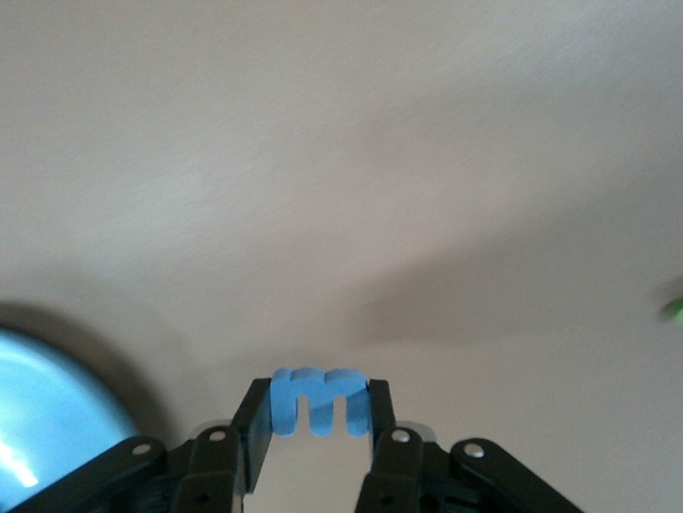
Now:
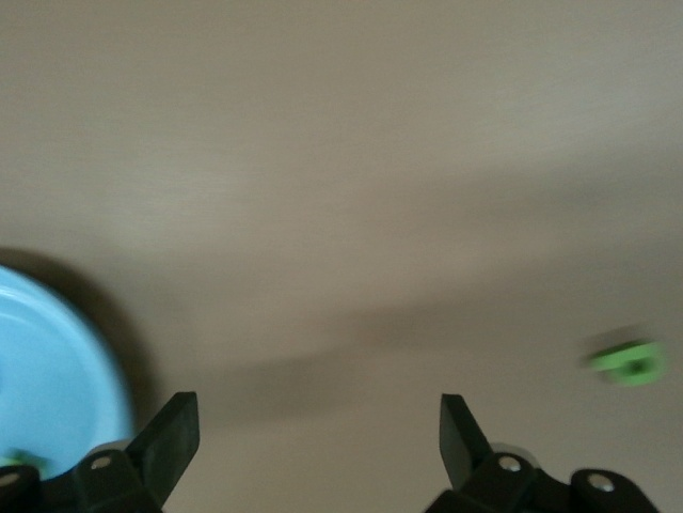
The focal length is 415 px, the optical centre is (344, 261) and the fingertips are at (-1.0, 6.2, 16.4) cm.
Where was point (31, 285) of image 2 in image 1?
[15, 339]
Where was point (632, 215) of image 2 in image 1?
out of view
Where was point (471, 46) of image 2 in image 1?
out of view
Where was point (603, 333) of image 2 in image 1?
[672, 279]
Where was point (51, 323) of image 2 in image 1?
[43, 373]
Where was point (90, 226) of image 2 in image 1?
[59, 263]
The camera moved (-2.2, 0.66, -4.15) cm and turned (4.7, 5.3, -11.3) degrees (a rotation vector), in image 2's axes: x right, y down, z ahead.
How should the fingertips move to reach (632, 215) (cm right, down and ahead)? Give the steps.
Match in image 1: out of view, so can't triangulate
Depth ≈ 23.2 cm
Right of the camera ≈ 16.3 cm
Down from the camera ≈ -2.6 cm
From the fingertips = (right, down, depth) - fingertips = (16.3, -2.6, 23.2) - (-1.0, 6.2, 16.4) = (17.3, -8.8, 6.8) cm
If I closed now, would that point be between the fingertips? no
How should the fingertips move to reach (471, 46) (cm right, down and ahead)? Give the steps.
Match in image 1: out of view, so can't triangulate
Depth ≈ 22.1 cm
Right of the camera = (x - centre x) * depth / focal length = (471 - 344) * 22.1 / 415 = 6.8 cm
Down from the camera = (y - centre y) * depth / focal length = (46 - 261) * 22.1 / 415 = -11.4 cm
From the fingertips = (right, down, depth) - fingertips = (6.8, -11.4, 22.1) - (-1.0, 6.2, 16.4) = (7.8, -17.6, 5.7) cm
If I closed now, would that point be between the fingertips? no
